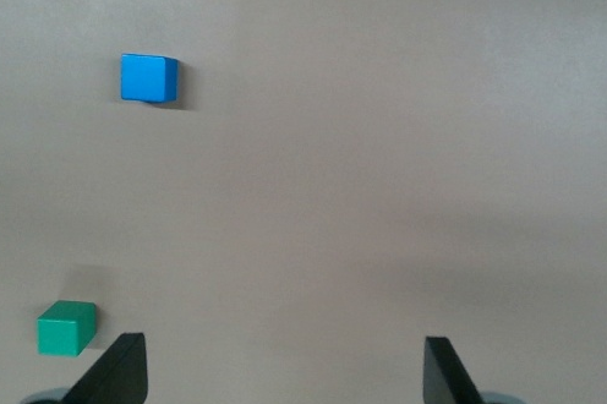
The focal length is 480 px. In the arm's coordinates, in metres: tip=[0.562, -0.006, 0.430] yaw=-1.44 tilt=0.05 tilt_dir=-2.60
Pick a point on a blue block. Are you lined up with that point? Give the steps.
Blue block: at (148, 76)
Going straight down, the gripper lands at: (302, 168)
Gap right in the image ≈ -0.165 m
Gap up in the image ≈ 0.111 m
Image right, in the arm's axes = (cos(yaw), sin(yaw)) = (cos(-1.44), sin(-1.44)) = (0.130, -0.991)
Image up, in the arm's axes = (-sin(yaw), cos(yaw)) = (0.991, 0.130)
Move = gap right × image right + gap up × image up = -0.165 × (0.130, -0.991) + 0.111 × (0.991, 0.130) = (0.089, 0.178) m
New position = tip + move = (0.562, -0.006) + (0.089, 0.178) = (0.651, 0.172) m
Distance to move = √(0.089² + 0.178²) = 0.199 m
Lined up (within 0.02 m)? 0.199 ≥ 0.02, so no
